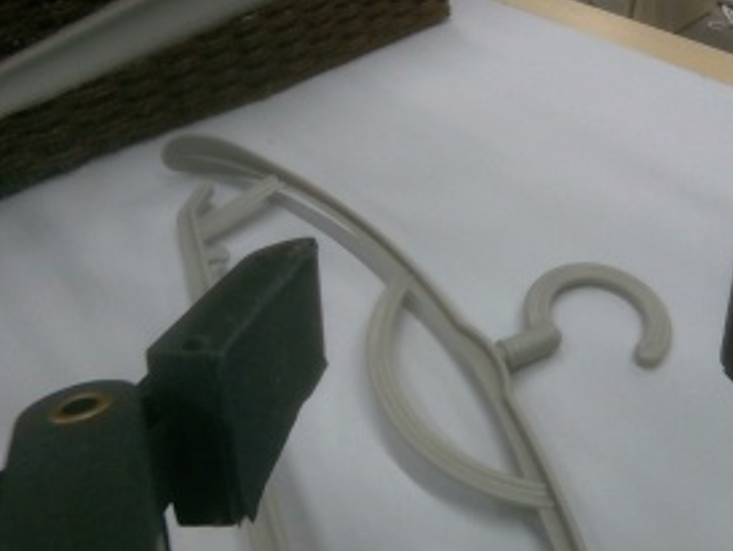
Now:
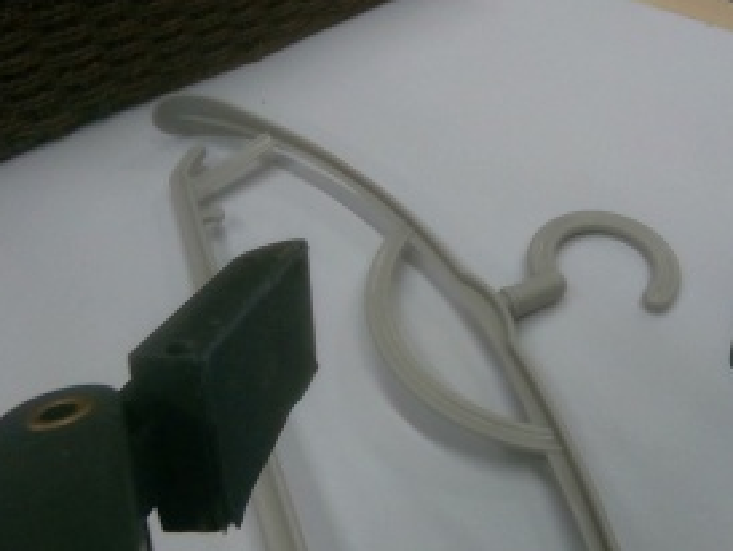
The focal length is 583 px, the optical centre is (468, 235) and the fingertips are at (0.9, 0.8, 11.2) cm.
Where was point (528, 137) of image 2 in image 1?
[526, 186]
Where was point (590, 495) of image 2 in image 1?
out of view
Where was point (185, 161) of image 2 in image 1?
[193, 200]
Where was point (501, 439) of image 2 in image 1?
[495, 494]
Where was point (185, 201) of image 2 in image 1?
[192, 241]
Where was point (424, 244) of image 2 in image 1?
[424, 293]
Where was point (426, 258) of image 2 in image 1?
[426, 307]
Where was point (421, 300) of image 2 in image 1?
[420, 350]
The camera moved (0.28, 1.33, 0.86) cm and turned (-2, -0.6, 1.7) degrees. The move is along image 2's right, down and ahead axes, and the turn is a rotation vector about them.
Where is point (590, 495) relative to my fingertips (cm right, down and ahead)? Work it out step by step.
In image 1: out of view, so can't triangulate
Estimated depth: about 17.7 cm
Right of the camera = (x - centre x) * depth / focal length = (590 - 468) * 17.7 / 583 = 3.7 cm
Down from the camera = (y - centre y) * depth / focal length = (495 - 235) * 17.7 / 583 = 7.9 cm
From the fingertips = (right, down, depth) - fingertips = (3.7, 7.9, 17.7) - (0.9, 0.8, 11.2) = (2.8, 7.1, 6.5) cm
Between the fingers? no
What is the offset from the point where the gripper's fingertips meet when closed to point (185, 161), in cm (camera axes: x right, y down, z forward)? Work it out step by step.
In image 1: (193, 200)
Lens distortion: small
Without the rotation = (193, 200) rotated by (2, 0.6, -1.7) degrees = (199, 188)
Shift in y = 188 - 161 = 27 px
Pixels from centre = 188 - 235 = -47 px
Depth = (focal length * move down - pixels from centre * move ahead) / shift = (583 * 1.33 - (-47) * 0.86) / 27 = (775.39 - (-40.42)) / 27 = 815.81 / 27 = 30.2 cm
Right of the camera = (x - centre x) * depth / focal length = (185 - 468) * 30.2 / 583 = -14.7 cm
Down from the camera = (y - centre y) * depth / focal length = (161 - 235) * 30.2 / 583 = -3.8 cm
From the fingertips = (right, down, depth) - fingertips = (-14.7, -3.8, 30.2) - (0.9, 0.8, 11.2) = (-15.6, -4.6, 19.0) cm
Between the fingers? no
